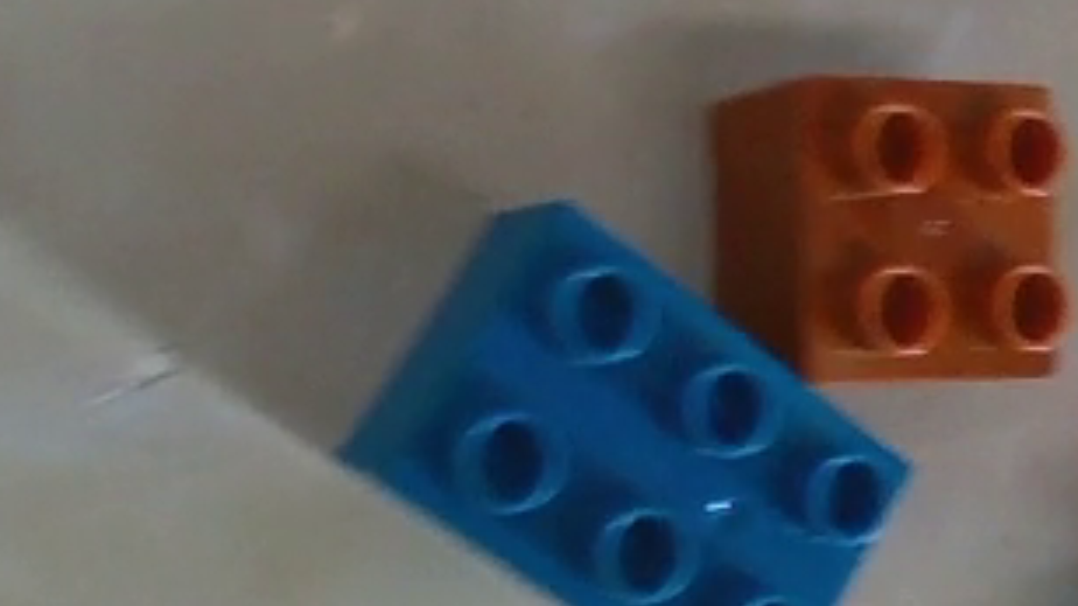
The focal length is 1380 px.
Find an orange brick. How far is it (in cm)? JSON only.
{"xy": [887, 204], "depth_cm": 14.0}
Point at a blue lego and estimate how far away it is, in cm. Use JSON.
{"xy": [575, 415], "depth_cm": 12.9}
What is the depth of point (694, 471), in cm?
13.3
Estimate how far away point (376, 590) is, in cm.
14.3
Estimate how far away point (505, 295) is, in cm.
12.8
